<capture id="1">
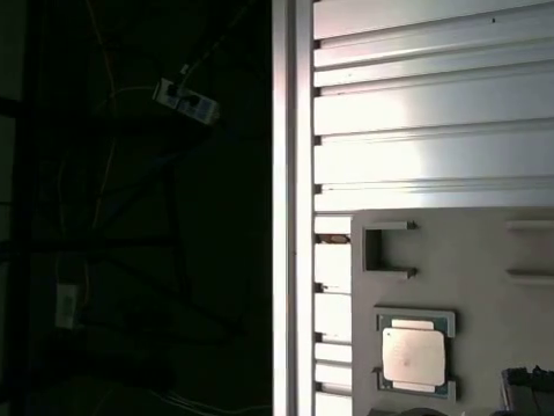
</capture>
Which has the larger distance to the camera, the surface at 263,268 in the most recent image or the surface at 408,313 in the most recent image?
the surface at 263,268 in the most recent image
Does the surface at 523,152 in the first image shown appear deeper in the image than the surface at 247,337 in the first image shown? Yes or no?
no
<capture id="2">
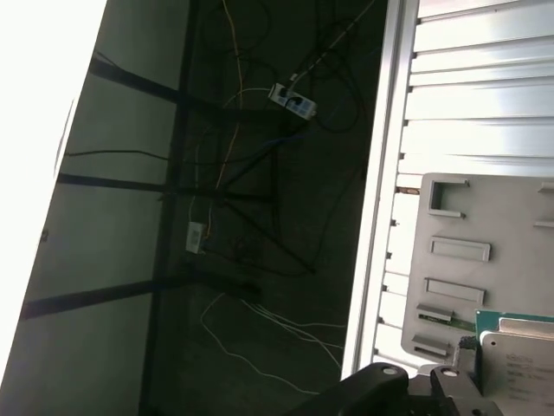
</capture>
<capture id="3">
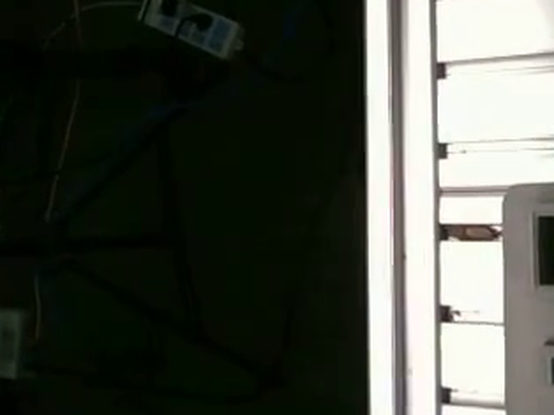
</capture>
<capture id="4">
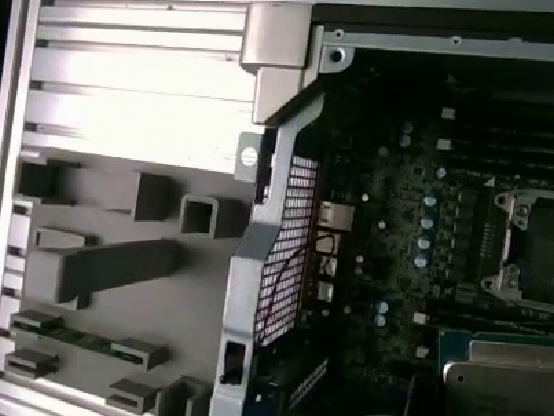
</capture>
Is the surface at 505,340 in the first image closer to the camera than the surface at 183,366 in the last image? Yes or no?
yes
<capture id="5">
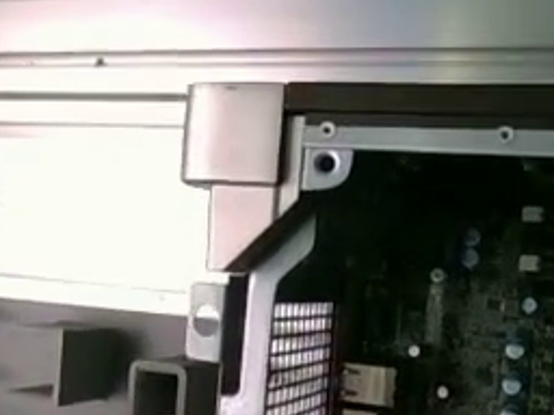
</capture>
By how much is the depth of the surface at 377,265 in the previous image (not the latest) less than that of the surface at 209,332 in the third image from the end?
111.4 centimetres
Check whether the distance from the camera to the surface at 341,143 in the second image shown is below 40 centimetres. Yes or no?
no
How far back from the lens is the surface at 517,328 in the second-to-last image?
28.0 centimetres
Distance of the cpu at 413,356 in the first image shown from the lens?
31.8 centimetres
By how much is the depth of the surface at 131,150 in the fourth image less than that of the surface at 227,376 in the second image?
88.8 centimetres
